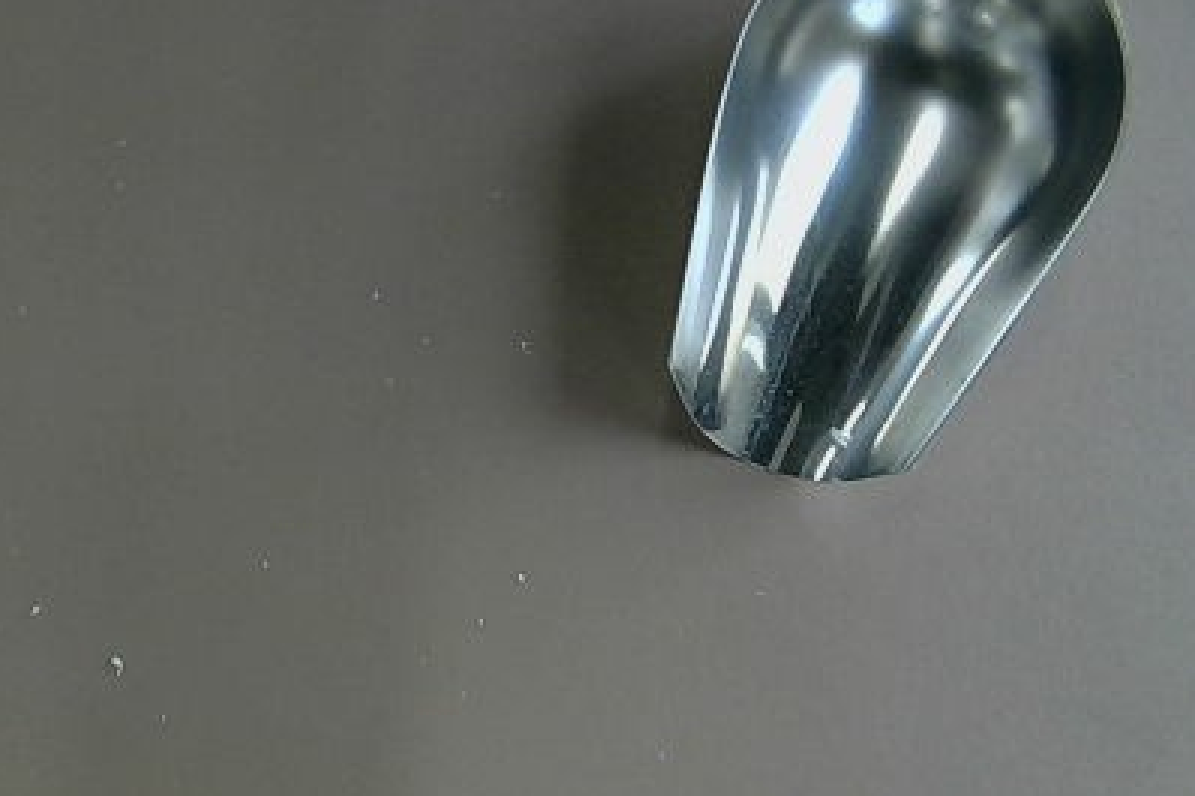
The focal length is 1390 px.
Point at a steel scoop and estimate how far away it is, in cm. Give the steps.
Position in the image: (923, 106)
Opposite edges: (734, 61), (1110, 155)
Apparent span = √((1110 − 734)² + (155 − 61)²) = 388 px
True span ≈ 9.6 cm
Distance = focal length × true span / apparent span = 1390 × 9.6 / 388 = 34.4 cm
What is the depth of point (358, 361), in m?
0.387
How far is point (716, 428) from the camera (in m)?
0.376
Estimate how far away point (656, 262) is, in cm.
38.7
